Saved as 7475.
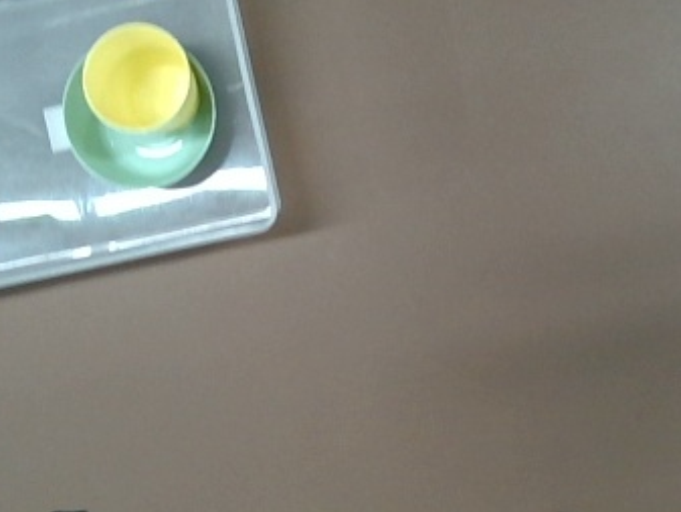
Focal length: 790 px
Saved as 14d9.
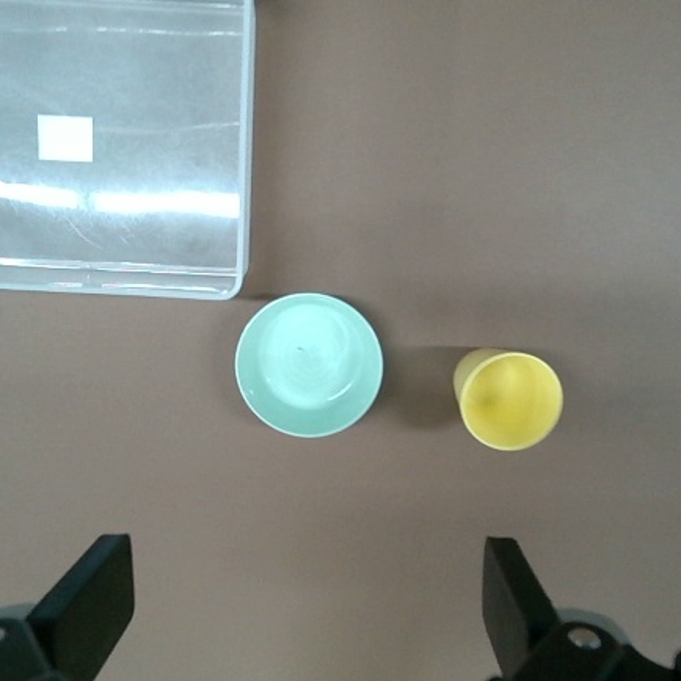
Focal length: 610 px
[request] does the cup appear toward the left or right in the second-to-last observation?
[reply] left
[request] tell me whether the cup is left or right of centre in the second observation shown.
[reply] right
